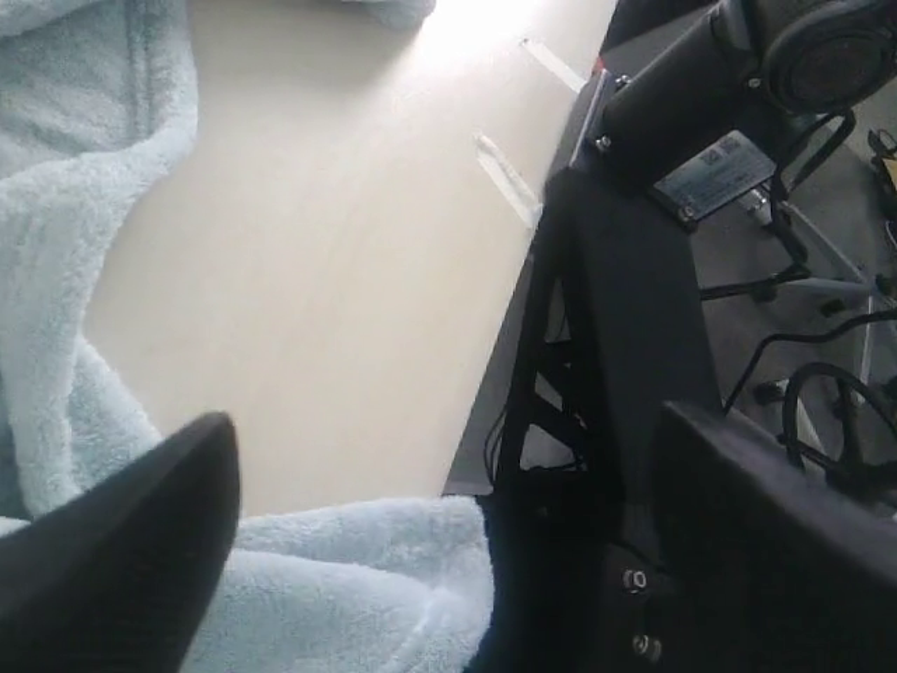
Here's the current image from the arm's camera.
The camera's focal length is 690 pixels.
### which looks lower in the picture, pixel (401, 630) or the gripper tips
In the picture, pixel (401, 630) appears lower than the gripper tips.

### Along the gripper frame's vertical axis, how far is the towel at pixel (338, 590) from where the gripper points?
Go 9.7cm down.

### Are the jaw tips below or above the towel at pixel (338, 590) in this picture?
The jaw tips appear above the towel at pixel (338, 590) in the picture.

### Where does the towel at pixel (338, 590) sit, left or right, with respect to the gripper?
Going by the photo, left.

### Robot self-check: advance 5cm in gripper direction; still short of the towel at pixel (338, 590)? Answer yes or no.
Yes

